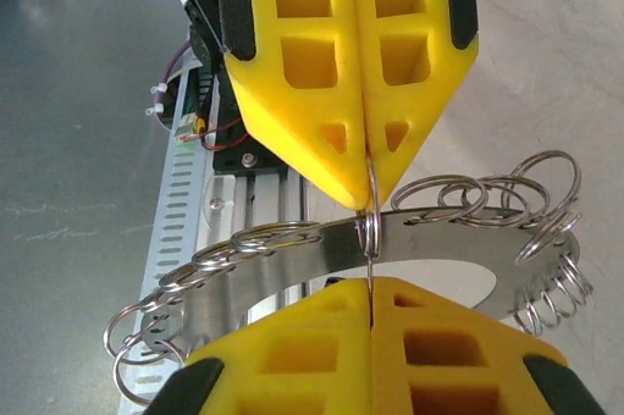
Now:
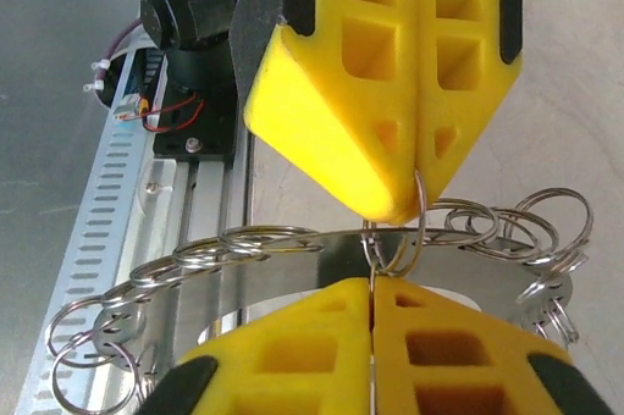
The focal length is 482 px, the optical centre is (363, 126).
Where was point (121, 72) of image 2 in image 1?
[178, 93]
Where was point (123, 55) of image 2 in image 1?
[178, 77]
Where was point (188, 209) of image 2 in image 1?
[249, 220]
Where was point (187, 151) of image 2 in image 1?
[244, 167]
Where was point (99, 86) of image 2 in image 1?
[159, 109]
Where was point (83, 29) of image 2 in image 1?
[140, 55]
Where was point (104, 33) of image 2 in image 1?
[159, 57]
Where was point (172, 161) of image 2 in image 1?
[231, 177]
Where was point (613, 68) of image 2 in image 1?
out of view
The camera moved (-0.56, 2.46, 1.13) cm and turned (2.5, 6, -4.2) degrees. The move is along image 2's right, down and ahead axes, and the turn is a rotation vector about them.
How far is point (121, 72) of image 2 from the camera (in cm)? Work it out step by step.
In image 1: (178, 93)
Lens distortion: small
Corrected for the turn = (178, 93) rotated by (-2.5, -6, 4.2) degrees = (120, 97)
Disparity in y = 97 - 72 = 25 px
Pixels from centre = 97 - 126 = -29 px
Depth = (focal length * move down - pixels from centre * move ahead) / disparity = (482 * 2.46 - (-29) * 1.13) / 25 = (1185.72 - (-32.77)) / 25 = 1218.49 / 25 = 48.7 cm
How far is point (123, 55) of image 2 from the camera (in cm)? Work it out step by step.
In image 1: (178, 77)
Lens distortion: small
Corrected for the turn = (178, 77) rotated by (-2.5, -6, 4.2) degrees = (122, 80)
Disparity in y = 80 - 55 = 25 px
Pixels from centre = 80 - 126 = -46 px
Depth = (focal length * move down - pixels from centre * move ahead) / disparity = (482 * 2.46 - (-46) * 1.13) / 25 = (1185.72 - (-51.98)) / 25 = 1237.7 / 25 = 49.5 cm
